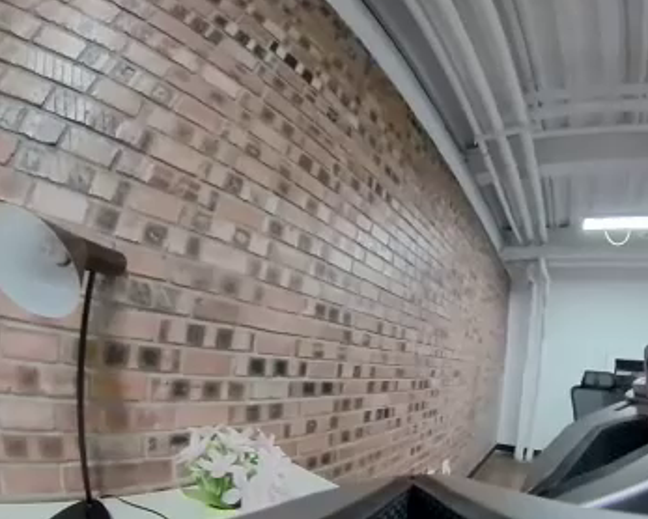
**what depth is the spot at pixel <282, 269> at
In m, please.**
0.80

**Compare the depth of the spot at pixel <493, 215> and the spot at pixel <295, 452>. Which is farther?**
spot at pixel <493, 215>

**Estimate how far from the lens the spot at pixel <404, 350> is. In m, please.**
1.18

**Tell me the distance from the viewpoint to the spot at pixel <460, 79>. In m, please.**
1.32

